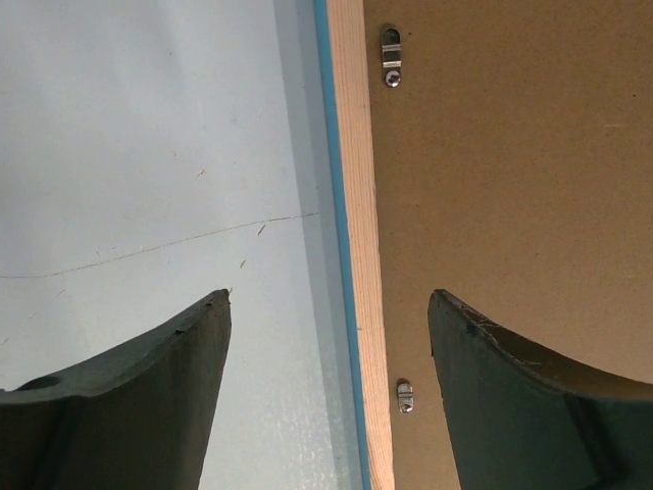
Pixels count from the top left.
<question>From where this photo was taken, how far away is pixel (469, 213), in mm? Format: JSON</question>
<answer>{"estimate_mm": 231}</answer>
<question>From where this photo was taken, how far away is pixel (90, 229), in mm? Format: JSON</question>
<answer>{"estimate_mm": 192}</answer>
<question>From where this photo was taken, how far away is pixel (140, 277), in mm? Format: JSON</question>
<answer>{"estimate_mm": 205}</answer>
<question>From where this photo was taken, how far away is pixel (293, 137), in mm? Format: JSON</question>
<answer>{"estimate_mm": 197}</answer>
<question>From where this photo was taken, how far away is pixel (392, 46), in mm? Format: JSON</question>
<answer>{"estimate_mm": 191}</answer>
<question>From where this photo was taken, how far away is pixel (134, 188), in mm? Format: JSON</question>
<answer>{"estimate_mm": 190}</answer>
